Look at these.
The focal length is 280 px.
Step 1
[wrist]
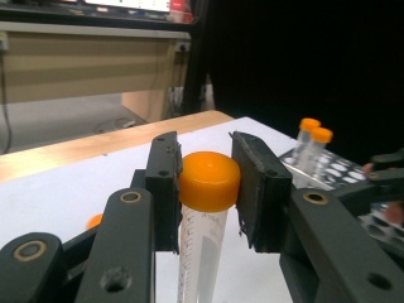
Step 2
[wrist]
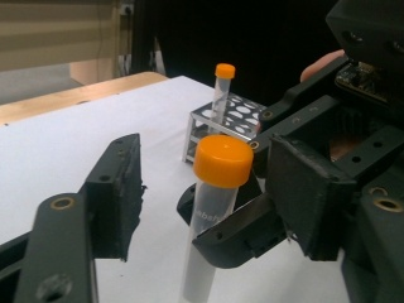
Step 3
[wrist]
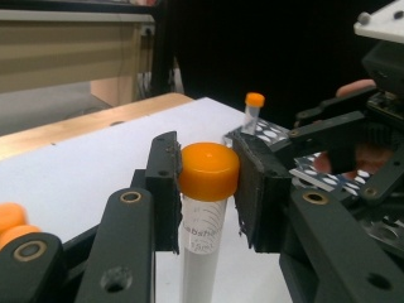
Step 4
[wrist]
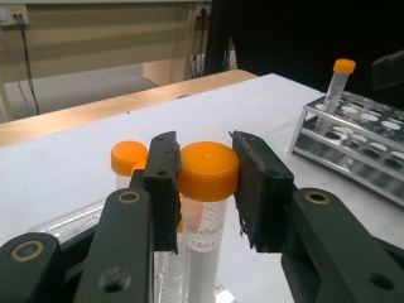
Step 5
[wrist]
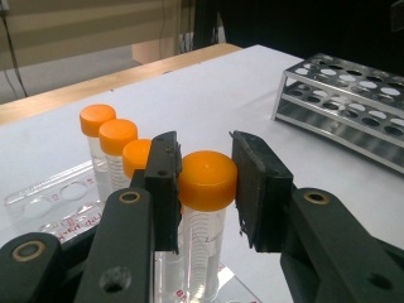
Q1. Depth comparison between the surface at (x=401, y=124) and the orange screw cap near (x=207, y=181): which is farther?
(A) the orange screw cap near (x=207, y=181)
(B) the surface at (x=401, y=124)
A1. (B)

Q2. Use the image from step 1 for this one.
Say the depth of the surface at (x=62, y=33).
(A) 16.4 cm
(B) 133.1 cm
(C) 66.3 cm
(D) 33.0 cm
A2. (B)

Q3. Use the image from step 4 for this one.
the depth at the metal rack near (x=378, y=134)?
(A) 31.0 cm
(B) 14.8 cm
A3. (A)

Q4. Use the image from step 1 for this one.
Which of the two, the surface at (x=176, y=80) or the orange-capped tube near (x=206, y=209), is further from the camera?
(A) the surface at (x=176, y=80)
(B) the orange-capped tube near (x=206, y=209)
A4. (A)

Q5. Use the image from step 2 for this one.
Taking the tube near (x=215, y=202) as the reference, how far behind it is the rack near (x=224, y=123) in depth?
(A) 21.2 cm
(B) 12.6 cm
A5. (A)

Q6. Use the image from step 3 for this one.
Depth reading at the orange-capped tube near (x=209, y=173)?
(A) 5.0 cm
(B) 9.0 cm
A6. (B)

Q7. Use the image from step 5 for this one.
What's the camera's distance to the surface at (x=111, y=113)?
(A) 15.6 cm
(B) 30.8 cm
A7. (A)

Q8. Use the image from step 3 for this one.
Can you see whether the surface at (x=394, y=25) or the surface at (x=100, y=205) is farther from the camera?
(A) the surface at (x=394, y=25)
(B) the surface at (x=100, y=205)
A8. (B)

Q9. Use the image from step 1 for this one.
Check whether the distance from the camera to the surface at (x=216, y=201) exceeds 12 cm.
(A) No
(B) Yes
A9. (A)

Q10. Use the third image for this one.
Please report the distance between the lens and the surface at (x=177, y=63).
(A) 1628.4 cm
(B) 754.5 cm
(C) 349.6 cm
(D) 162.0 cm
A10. (D)

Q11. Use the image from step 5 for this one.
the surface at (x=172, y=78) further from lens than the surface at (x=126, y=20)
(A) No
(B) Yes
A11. (A)

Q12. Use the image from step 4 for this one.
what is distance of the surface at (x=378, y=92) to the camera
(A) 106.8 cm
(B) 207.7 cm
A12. (A)

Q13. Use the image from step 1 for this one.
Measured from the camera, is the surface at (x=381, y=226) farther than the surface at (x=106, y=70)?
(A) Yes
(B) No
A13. (B)

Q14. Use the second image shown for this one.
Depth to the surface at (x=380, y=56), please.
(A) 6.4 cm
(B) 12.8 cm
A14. (B)

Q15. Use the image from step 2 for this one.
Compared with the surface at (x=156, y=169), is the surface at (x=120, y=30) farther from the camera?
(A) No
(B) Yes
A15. (B)

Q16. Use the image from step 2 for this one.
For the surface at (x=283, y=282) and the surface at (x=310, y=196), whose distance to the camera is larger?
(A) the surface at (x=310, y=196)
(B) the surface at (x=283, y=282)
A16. (B)

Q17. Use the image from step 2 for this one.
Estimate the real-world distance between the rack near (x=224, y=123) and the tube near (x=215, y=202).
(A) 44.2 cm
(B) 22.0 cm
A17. (B)

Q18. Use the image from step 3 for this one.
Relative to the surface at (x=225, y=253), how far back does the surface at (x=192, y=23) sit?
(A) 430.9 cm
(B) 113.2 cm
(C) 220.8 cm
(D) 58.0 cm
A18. (B)

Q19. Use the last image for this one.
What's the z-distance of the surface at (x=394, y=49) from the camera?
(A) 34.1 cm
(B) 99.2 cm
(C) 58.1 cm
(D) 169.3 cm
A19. (B)

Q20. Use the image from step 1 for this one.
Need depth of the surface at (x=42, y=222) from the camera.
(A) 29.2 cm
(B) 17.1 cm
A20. (A)

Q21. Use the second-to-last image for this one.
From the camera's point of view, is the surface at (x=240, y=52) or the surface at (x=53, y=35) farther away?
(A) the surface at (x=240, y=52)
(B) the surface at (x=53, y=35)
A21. (A)

